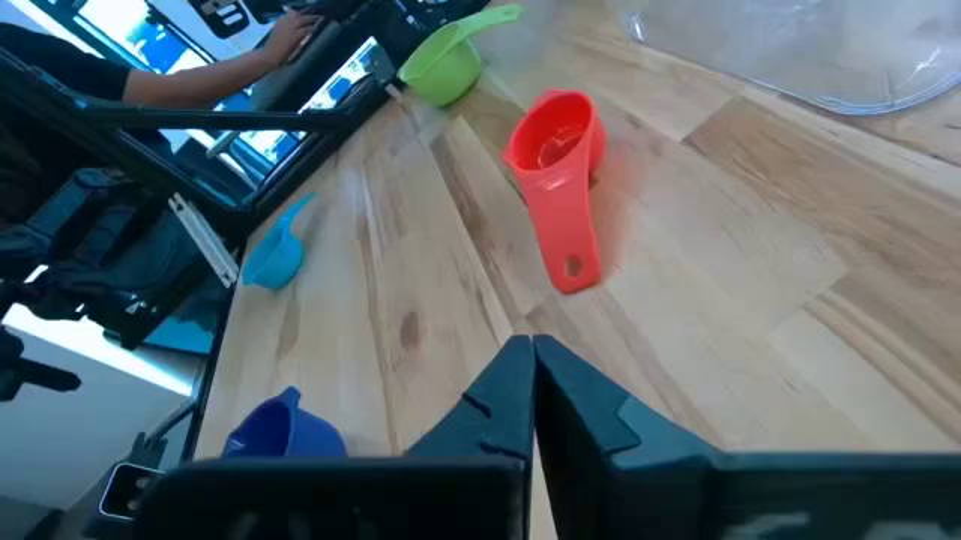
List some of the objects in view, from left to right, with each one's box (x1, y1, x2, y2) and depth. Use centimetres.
1. dark blue measuring cup: [222, 387, 347, 458]; 30.2 cm
2. light blue measuring cup: [243, 192, 315, 290]; 49.6 cm
3. green measuring cup: [398, 4, 523, 106]; 47.7 cm
4. red measuring cup: [503, 90, 605, 294]; 31.6 cm
5. clear plastic container: [608, 0, 961, 116]; 22.6 cm

